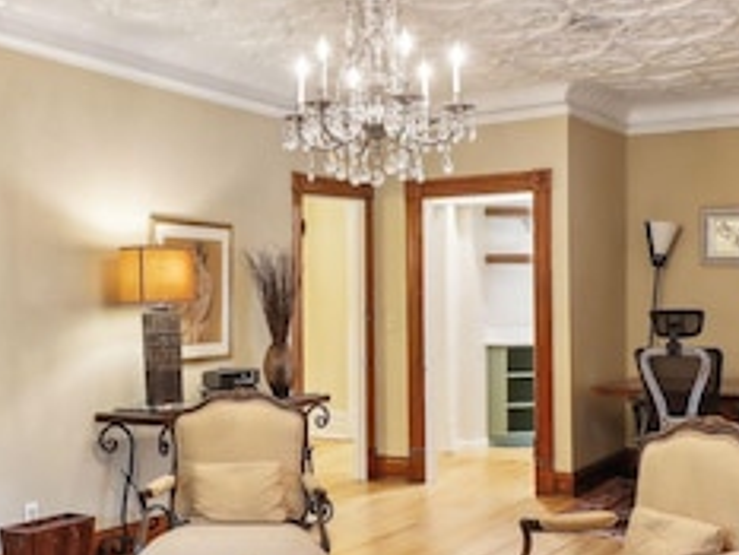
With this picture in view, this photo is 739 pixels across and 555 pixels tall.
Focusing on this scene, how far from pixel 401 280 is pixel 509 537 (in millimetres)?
2387

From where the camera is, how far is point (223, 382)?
571 cm

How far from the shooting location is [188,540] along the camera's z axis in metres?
3.81

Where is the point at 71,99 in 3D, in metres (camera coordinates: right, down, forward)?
(-1.51, -0.89, 5.07)

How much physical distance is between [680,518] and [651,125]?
16.2 feet

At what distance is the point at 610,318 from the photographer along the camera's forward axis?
765 cm

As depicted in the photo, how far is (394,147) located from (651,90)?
3950mm

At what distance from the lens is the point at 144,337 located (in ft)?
17.5

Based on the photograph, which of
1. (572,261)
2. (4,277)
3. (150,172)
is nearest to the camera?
(4,277)

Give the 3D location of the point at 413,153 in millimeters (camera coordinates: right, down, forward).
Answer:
(148, -439, 3709)

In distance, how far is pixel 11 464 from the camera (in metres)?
4.71

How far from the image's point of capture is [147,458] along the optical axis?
5.52 meters

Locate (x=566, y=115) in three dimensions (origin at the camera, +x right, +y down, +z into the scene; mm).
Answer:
(1281, -1065, 6979)

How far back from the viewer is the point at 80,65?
5126 mm

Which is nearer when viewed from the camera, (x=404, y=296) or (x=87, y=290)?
(x=87, y=290)

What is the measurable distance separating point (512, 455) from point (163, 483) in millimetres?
5114

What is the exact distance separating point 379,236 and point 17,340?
3568 mm

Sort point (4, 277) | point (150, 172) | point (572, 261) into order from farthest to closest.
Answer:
1. point (572, 261)
2. point (150, 172)
3. point (4, 277)

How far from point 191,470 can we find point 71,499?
1.13m

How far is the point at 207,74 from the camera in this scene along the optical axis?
19.2 feet

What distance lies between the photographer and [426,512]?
654 centimetres

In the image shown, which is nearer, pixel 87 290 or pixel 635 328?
pixel 87 290
